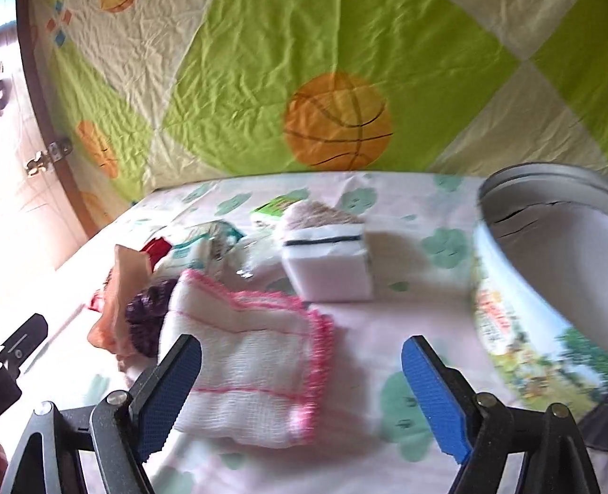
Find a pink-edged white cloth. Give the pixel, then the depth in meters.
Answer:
(250, 359), 0.152 meters

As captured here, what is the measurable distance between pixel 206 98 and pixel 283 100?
12.8cm

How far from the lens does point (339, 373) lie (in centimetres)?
16.6

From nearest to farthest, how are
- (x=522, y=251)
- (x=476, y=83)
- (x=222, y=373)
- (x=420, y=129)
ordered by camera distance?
(x=222, y=373) → (x=522, y=251) → (x=476, y=83) → (x=420, y=129)

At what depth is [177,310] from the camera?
17.1cm

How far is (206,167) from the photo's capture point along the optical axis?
0.48 meters

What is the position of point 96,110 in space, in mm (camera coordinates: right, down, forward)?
(-445, -302, 454)

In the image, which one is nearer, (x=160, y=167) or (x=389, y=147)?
(x=389, y=147)

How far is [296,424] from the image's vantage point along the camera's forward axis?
0.402 feet

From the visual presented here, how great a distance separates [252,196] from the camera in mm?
429

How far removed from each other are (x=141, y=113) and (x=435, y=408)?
575 mm

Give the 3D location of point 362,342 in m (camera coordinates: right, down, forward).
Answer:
(0.039, 0.063, 0.182)

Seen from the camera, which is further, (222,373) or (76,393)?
(76,393)

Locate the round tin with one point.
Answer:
(580, 293)

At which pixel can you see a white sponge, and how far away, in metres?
(328, 267), 0.186 metres

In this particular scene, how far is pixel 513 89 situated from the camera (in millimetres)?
239

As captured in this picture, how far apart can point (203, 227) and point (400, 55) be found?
0.29 meters

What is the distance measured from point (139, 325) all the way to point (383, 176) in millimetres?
338

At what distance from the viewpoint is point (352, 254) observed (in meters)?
0.18

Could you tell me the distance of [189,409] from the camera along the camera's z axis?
5.10 inches
